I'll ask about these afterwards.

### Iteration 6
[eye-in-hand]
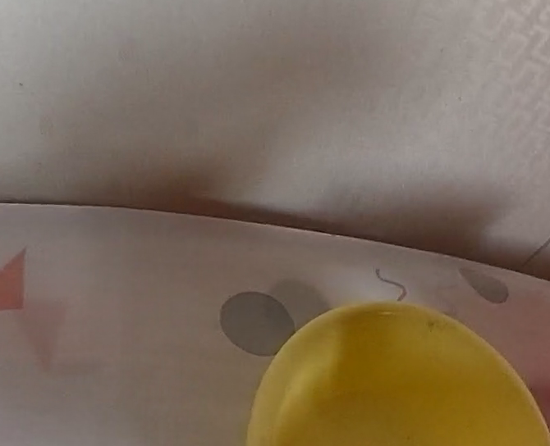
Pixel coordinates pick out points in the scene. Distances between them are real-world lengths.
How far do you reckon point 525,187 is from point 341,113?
Approximately 135 mm
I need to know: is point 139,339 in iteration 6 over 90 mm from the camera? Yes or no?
Yes
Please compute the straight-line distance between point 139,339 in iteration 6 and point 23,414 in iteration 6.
Approximately 51 mm

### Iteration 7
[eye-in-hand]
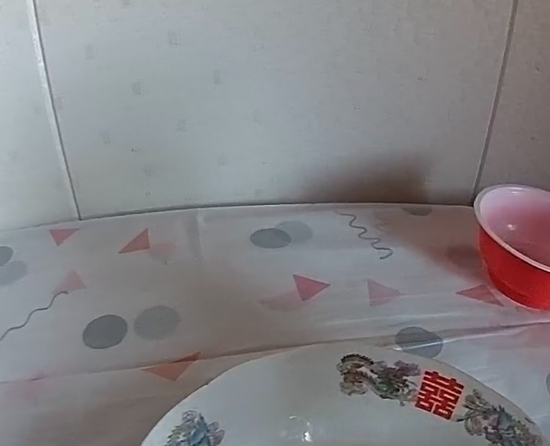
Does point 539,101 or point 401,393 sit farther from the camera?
Point 539,101

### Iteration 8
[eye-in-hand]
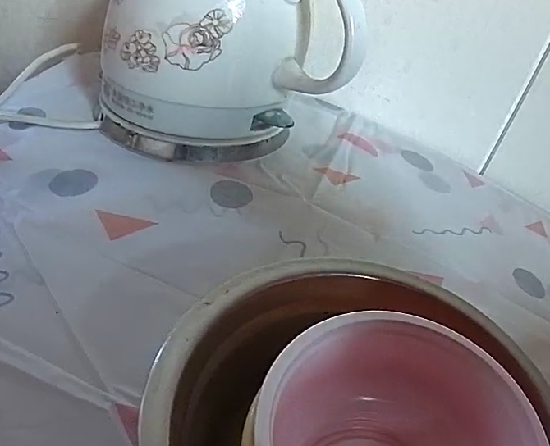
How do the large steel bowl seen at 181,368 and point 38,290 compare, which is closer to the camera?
The large steel bowl seen at 181,368
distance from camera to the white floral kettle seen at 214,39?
Approximately 302 mm
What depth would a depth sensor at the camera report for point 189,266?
Approximately 268 mm

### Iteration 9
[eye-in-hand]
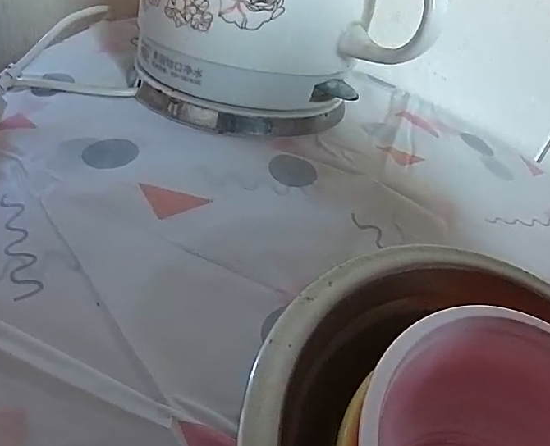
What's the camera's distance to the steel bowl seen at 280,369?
Approximately 126 mm
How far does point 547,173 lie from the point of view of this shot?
Approximately 414 mm
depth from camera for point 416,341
Approximately 138 mm
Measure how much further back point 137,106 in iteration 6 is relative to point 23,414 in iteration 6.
Approximately 57 mm
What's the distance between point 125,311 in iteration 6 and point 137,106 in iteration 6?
Approximately 85 mm
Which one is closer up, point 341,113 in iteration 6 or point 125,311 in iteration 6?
Point 125,311 in iteration 6
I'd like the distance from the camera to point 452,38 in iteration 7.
Approximately 411 mm
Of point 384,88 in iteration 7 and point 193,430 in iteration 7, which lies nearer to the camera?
Point 193,430 in iteration 7
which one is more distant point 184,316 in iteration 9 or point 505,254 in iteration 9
Point 505,254 in iteration 9
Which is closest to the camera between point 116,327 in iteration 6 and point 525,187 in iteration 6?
Point 116,327 in iteration 6
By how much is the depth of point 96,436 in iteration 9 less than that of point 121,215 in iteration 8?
143 mm
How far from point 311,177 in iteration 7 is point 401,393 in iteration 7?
Approximately 268 mm
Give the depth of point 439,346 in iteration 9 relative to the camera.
Approximately 147 mm
